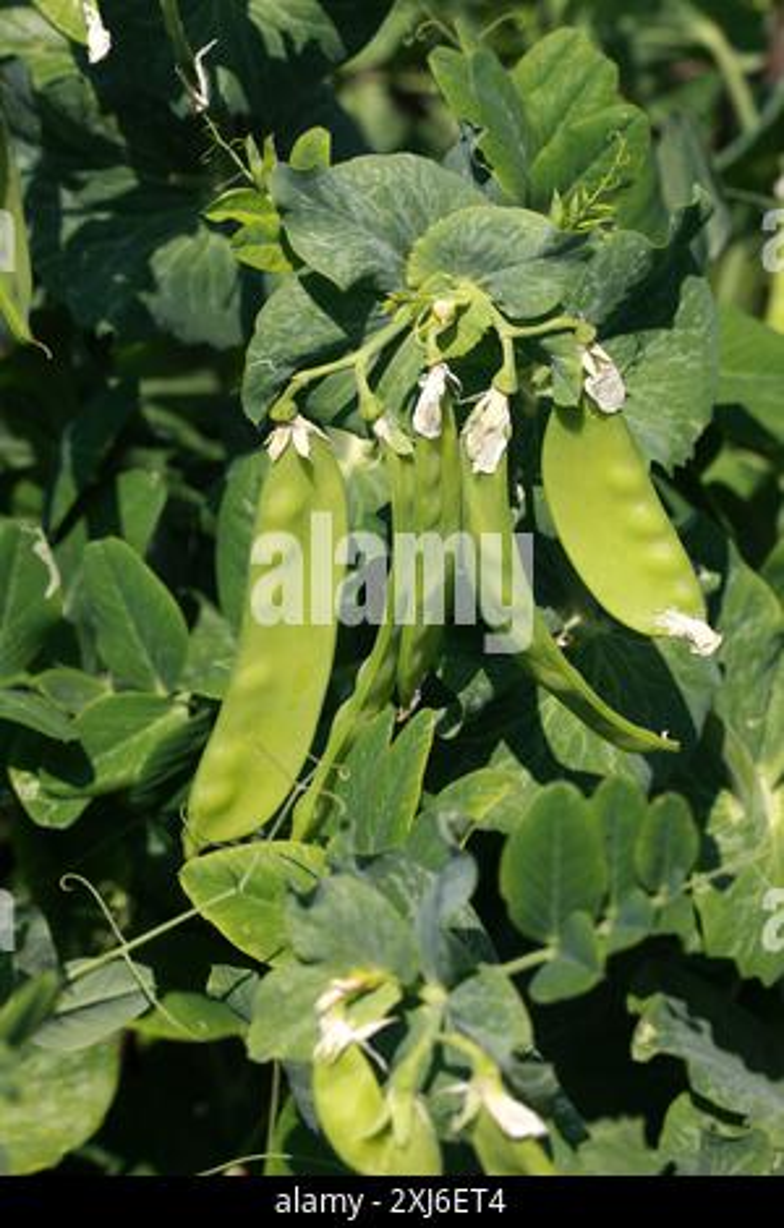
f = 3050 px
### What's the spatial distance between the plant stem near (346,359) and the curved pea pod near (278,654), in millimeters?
59 millimeters.

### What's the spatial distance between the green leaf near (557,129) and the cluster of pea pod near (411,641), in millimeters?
132 millimeters.

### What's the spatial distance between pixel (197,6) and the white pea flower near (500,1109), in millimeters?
258 millimeters.

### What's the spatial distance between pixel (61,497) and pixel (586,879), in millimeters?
204 millimeters.

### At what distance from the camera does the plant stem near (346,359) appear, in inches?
22.9 inches.

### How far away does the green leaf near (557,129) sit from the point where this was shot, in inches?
25.9 inches.

